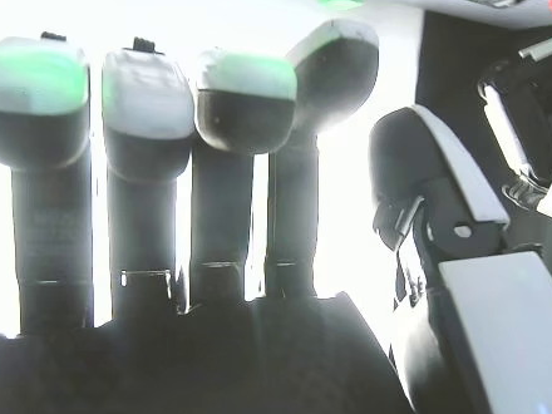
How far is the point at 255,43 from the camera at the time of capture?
1.521ft

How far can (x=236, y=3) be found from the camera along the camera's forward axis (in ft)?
1.47

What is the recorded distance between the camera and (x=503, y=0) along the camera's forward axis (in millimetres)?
379

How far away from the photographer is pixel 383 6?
1.724 ft

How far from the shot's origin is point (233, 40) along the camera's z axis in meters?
0.45

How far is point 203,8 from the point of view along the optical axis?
436 millimetres

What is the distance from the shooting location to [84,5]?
39.2 cm

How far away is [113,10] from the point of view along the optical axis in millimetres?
402

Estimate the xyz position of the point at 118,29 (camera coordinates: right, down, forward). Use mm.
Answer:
(-143, -160, 406)

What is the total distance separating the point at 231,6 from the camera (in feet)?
1.47
